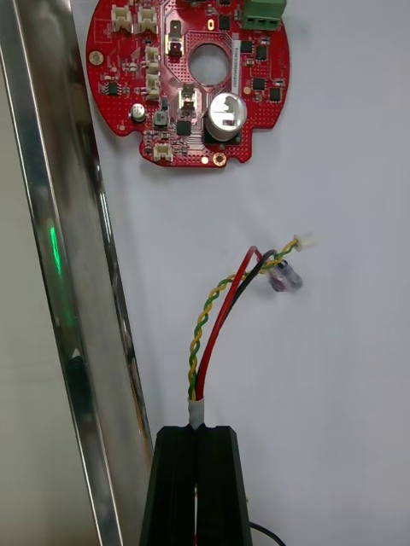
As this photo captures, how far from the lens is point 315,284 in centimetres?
16.4

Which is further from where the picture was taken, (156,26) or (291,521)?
(291,521)

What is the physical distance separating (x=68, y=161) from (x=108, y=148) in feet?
0.080

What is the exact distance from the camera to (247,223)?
0.163 metres

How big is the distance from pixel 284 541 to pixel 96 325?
0.499 ft

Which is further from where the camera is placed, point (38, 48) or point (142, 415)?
point (142, 415)

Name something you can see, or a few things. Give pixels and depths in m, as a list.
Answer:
- round red circuit board [188, 76]: 0.150 m
- metal tray [69, 325]: 0.141 m

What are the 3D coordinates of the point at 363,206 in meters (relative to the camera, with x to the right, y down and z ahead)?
(0.079, -0.032, 0.159)

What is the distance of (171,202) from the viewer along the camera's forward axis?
16.4 centimetres

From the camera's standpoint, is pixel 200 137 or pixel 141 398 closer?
pixel 200 137

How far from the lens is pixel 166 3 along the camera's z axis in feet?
0.476

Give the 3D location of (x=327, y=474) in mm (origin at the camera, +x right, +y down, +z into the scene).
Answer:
(67, 105, 172)

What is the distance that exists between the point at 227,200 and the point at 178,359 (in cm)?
8.3

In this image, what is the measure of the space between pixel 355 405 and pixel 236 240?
103 mm

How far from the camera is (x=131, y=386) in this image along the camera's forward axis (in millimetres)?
165

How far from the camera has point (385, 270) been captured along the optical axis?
6.36 inches

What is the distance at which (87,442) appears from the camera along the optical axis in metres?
0.144

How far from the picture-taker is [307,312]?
165 millimetres
